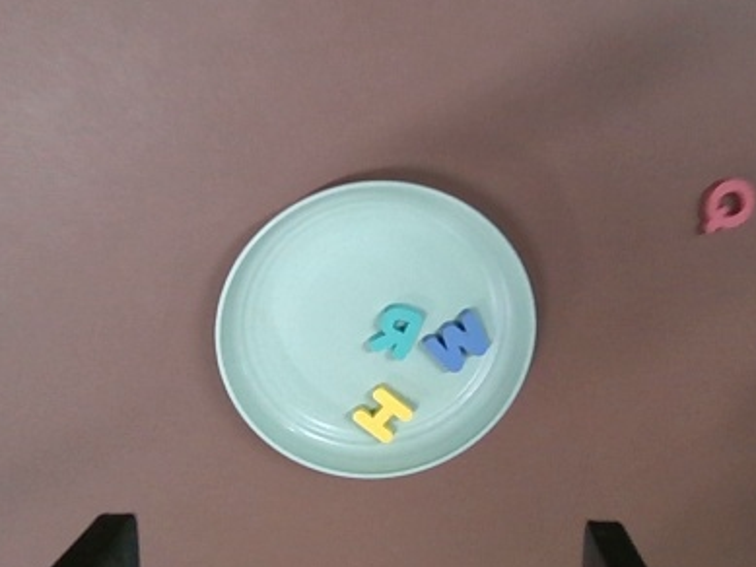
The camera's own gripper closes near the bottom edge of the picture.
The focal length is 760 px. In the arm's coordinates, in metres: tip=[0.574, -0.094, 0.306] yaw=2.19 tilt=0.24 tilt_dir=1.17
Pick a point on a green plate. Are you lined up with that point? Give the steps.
Green plate: at (358, 247)
Going straight down, the gripper lands at: (328, 231)
Offset right in the image ≈ 0.018 m
Offset up in the image ≈ -0.012 m
Image right, in the arm's axes = (cos(yaw), sin(yaw)) = (cos(2.19), sin(2.19)) = (-0.580, 0.814)
Image up, in the arm's axes = (-sin(yaw), cos(yaw)) = (-0.814, -0.580)
Move = offset right * image right + offset up * image up = 0.018 * (-0.580, 0.814) + (-0.012) * (-0.814, -0.580) = (-0.001, 0.022) m
New position = tip + move = (0.574, -0.094) + (-0.001, 0.022) = (0.573, -0.072) m
Distance to move = sqrt((-0.001)^2 + 0.022^2) = 0.022 m
Lined up (within 0.02 m)? 0.022 >= 0.02, so no
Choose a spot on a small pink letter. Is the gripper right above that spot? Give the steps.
Small pink letter: at (729, 199)
Going straight down, the gripper lands at: (328, 231)
Offset right in the image ≈ 0.267 m
Offset up in the image ≈ 0.007 m
Image right, in the arm's axes = (cos(yaw), sin(yaw)) = (cos(2.19), sin(2.19)) = (-0.580, 0.814)
Image up, in the arm's axes = (-sin(yaw), cos(yaw)) = (-0.814, -0.580)
Move = offset right * image right + offset up * image up = 0.267 * (-0.580, 0.814) + 0.007 * (-0.814, -0.580) = (-0.161, 0.213) m
New position = tip + move = (0.574, -0.094) + (-0.161, 0.213) = (0.413, 0.119) m
Distance to move = sqrt((-0.161)^2 + 0.213^2) = 0.267 m
Lined up (within 0.02 m)? 0.267 >= 0.02, so no
